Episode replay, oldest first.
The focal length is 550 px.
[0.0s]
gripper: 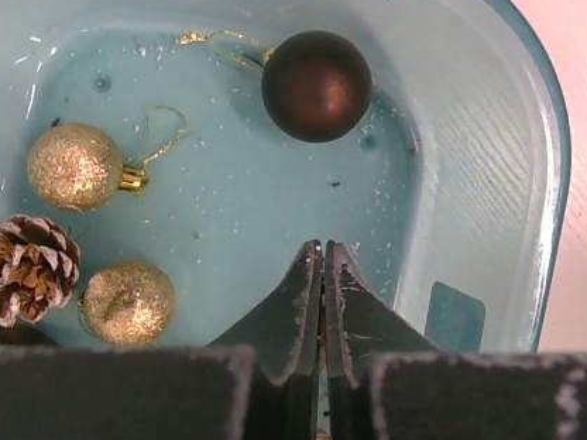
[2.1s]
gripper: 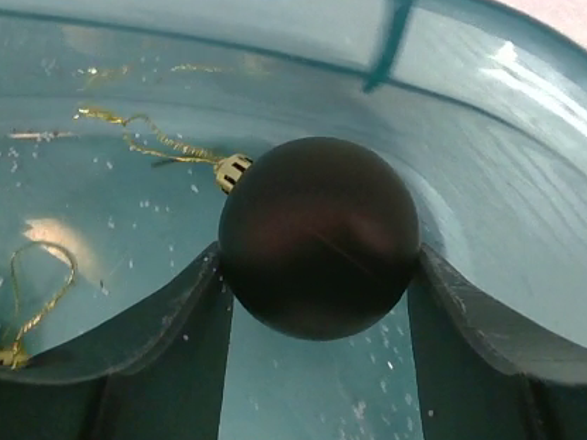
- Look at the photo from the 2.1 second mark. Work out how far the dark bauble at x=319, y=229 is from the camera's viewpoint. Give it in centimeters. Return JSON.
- {"value_cm": 11.7}
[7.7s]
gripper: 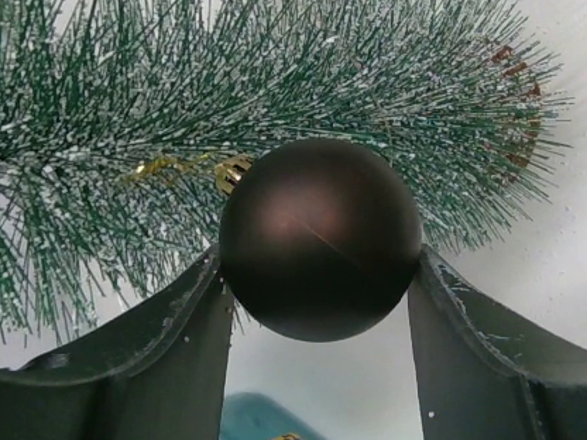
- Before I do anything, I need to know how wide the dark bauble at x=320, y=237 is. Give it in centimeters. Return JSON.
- {"value_cm": 4.7}
